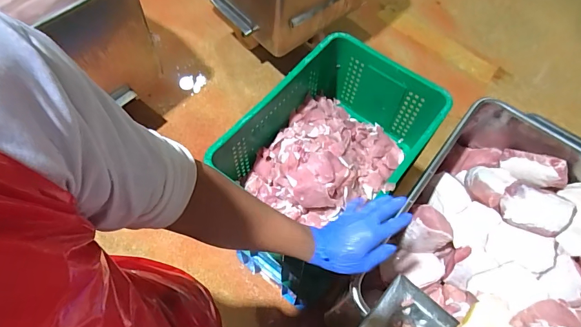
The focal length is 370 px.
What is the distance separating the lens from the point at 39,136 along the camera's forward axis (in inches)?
7.84

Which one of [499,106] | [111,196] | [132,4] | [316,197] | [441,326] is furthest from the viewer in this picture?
[132,4]

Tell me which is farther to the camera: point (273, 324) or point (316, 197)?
point (273, 324)

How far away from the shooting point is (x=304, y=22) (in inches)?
62.07

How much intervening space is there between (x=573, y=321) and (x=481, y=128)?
0.549 metres

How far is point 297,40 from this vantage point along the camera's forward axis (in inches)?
65.84

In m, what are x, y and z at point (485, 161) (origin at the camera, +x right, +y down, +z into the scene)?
(0.573, -0.007, 1.098)

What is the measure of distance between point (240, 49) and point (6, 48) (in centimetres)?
194.9

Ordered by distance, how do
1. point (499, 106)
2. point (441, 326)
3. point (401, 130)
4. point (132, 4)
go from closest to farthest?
point (441, 326)
point (499, 106)
point (401, 130)
point (132, 4)

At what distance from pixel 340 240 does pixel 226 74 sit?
60.39 inches

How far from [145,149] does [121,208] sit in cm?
5.3

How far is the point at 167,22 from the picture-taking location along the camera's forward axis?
2355mm

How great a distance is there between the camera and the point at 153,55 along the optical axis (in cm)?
146.0

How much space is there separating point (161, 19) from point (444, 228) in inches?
85.71

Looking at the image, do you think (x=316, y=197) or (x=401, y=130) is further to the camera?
(x=401, y=130)

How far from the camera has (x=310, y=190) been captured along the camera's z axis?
0.875 metres

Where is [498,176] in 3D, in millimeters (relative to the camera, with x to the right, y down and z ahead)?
(547, 35, 986)

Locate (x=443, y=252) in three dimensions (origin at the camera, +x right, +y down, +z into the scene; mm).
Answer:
(407, 236, 997)

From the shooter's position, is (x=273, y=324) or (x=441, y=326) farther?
(x=273, y=324)

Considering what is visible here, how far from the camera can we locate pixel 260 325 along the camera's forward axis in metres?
1.355

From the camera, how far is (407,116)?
41.45 inches

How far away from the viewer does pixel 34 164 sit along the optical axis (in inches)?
7.73

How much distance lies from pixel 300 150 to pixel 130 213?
0.623m
